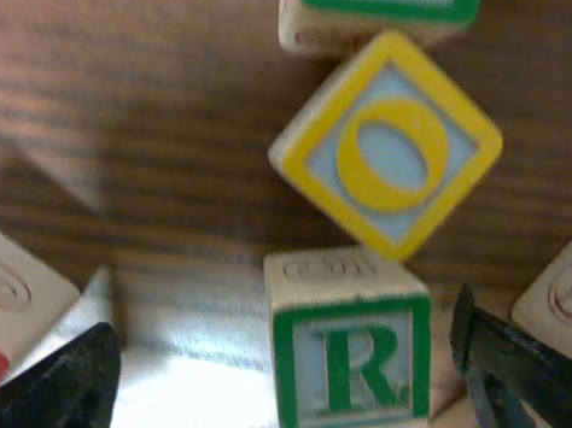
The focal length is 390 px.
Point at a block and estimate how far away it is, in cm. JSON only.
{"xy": [348, 299], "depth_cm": 7.1}
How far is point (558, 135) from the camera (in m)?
0.102
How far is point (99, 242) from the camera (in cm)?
9.6
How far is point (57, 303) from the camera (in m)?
0.087
